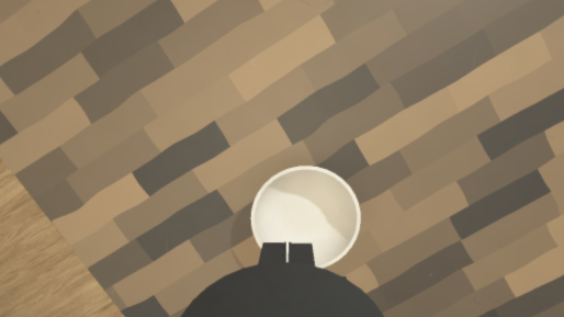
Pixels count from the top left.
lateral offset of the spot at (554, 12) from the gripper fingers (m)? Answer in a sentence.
It's 0.23 m to the right.
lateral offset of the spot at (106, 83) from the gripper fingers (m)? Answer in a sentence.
It's 0.17 m to the left.
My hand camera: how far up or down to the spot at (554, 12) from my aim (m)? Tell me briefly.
About 0.16 m up.
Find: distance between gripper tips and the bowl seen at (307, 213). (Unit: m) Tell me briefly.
About 0.14 m straight-line.
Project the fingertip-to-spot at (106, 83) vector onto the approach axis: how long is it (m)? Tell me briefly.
0.14 m forward.
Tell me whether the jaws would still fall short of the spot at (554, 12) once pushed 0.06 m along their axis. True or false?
true
